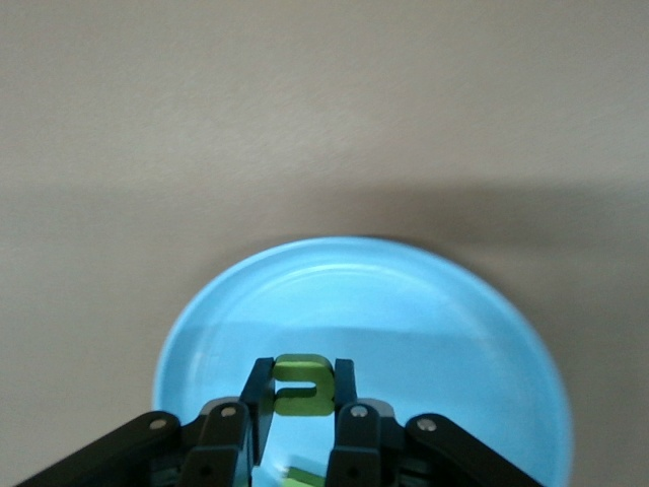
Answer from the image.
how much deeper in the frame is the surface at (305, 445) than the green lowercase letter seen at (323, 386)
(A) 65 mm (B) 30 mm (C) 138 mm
A
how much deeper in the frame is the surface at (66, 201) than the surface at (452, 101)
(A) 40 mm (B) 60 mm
A
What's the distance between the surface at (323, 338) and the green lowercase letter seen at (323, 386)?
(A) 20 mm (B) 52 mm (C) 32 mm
B
